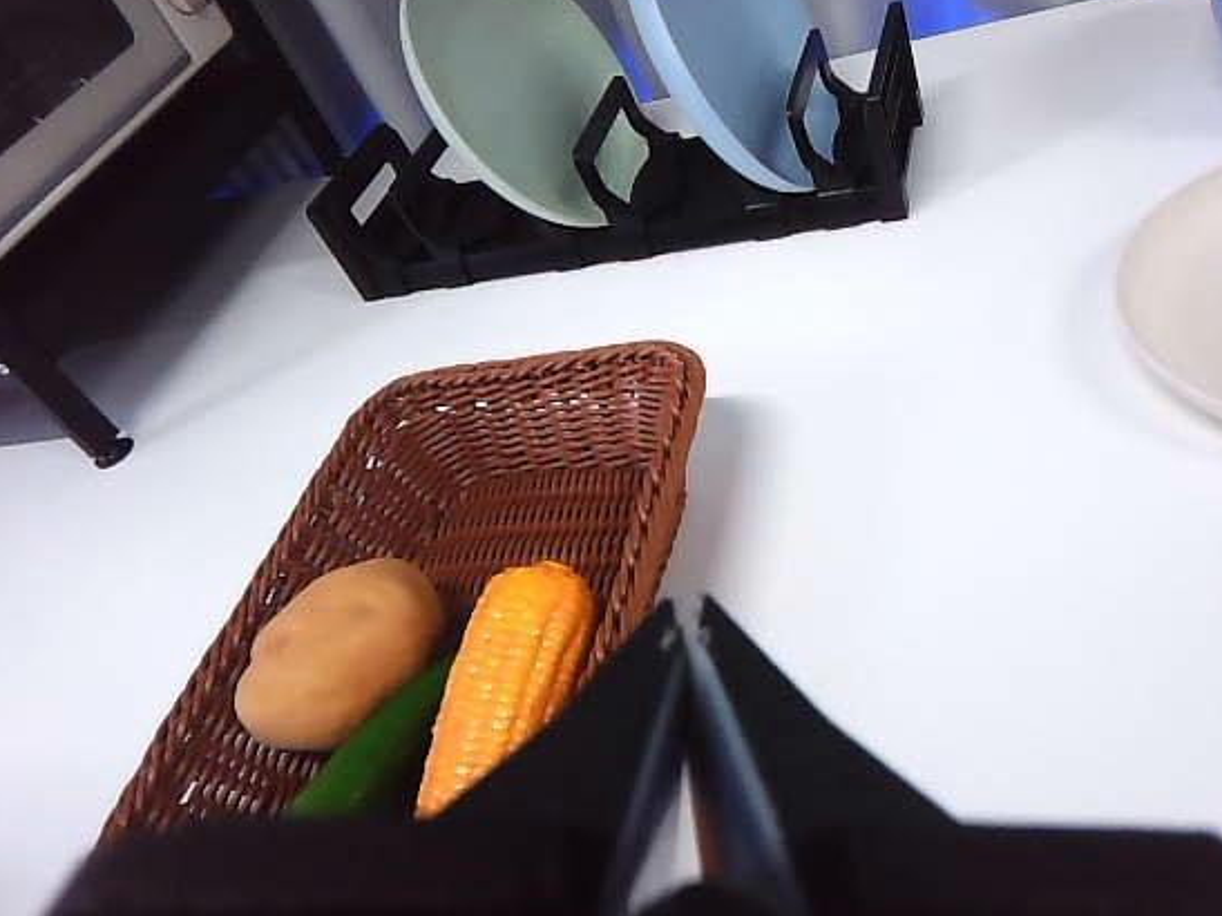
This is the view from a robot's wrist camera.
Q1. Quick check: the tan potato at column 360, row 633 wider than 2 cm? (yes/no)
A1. yes

